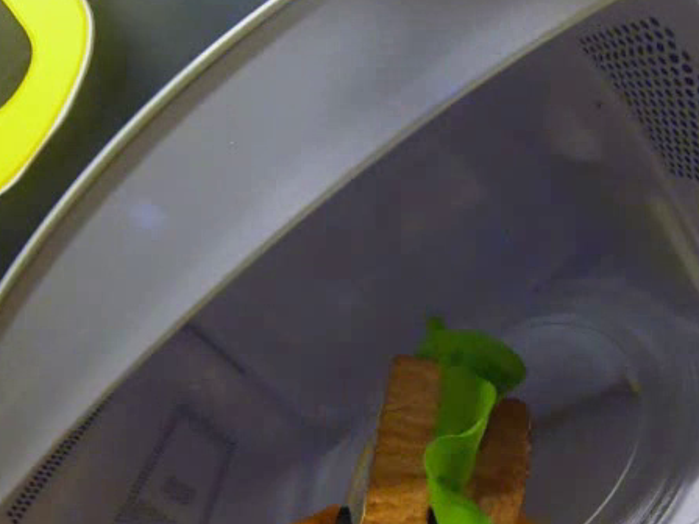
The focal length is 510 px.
farther from camera: the spot at pixel (14, 278) or the sandwich at (401, 481)? Answer in a sentence. -> Of the spot at pixel (14, 278) and the sandwich at (401, 481), the one with the larger depth is the sandwich at (401, 481).
Estimate the camera's range to the spot at pixel (408, 445). (Unit: millimeters) Answer in a sentence. -> Looking through the camera, the spot at pixel (408, 445) is about 113 millimetres away.
I need to know which of the spot at pixel (398, 442) and the spot at pixel (81, 117) is farther from the camera. Answer in a sentence. -> Of the spot at pixel (398, 442) and the spot at pixel (81, 117), the more distant from the viewpoint is the spot at pixel (81, 117).
What depth does the camera see the spot at pixel (41, 214) at (millimeters)? Answer in a sentence. -> The spot at pixel (41, 214) is at a depth of 443 millimetres.
